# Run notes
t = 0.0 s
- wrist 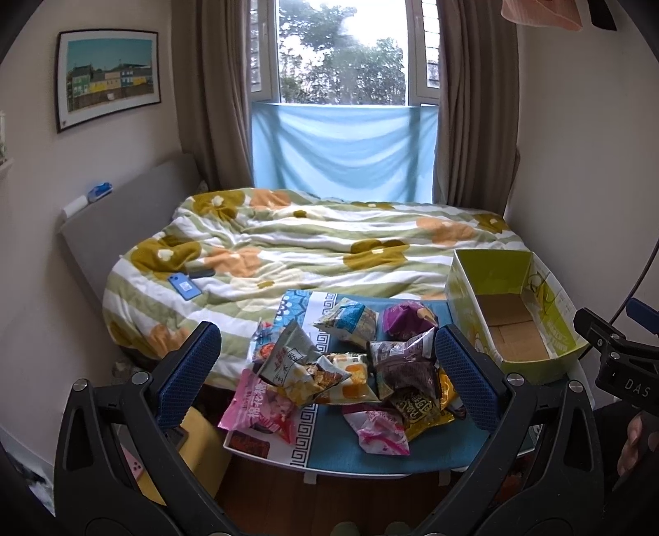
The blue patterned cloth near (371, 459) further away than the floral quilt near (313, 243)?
No

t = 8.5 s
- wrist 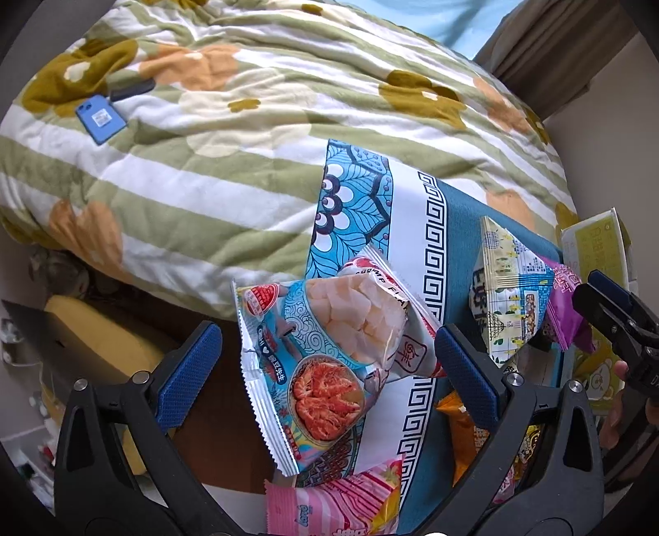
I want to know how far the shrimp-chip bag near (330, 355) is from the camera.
10.7 cm

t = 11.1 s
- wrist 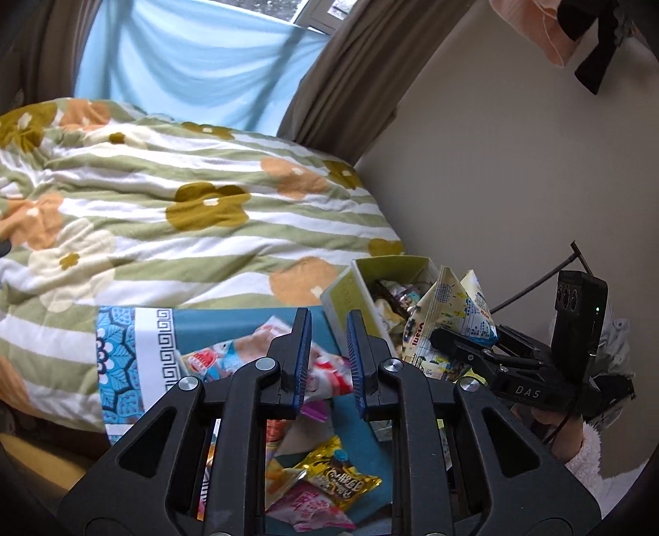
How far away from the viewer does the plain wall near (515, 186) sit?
78.9 cm

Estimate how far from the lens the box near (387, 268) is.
47.9 cm

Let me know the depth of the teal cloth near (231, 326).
35.9 cm

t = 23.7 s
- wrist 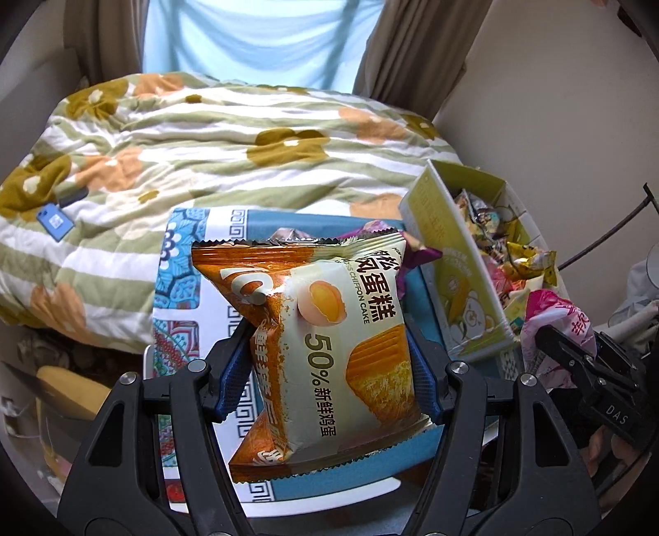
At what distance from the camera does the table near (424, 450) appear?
23.8 cm

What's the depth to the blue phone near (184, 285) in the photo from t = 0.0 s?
84.9 cm

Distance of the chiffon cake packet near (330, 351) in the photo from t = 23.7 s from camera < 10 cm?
Yes

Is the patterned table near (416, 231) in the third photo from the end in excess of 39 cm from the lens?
No

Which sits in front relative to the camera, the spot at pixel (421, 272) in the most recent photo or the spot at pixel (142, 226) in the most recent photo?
The spot at pixel (421, 272) in the most recent photo

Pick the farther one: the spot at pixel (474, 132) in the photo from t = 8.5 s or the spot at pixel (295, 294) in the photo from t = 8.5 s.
The spot at pixel (474, 132) in the photo from t = 8.5 s

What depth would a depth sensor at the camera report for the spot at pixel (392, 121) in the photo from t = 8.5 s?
47.6 cm

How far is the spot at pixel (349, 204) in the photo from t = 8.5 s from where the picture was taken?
20.3 cm

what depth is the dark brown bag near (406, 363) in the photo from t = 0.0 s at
32.5 cm

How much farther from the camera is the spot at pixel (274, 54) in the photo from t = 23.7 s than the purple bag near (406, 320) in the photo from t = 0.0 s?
59.5 cm

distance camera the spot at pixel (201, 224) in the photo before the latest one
62.7 cm

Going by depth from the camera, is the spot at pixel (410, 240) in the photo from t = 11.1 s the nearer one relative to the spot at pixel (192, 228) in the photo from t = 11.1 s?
No

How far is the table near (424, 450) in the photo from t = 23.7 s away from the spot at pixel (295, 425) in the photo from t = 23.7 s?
29.0 cm

